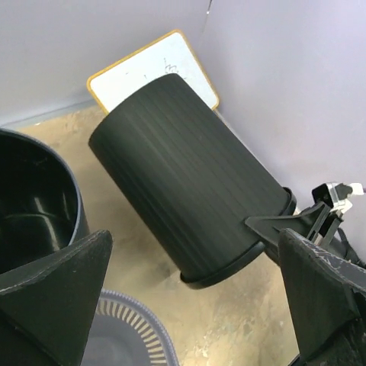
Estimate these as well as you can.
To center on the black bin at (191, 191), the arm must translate left.
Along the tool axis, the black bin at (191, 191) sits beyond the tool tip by 18.2 cm.
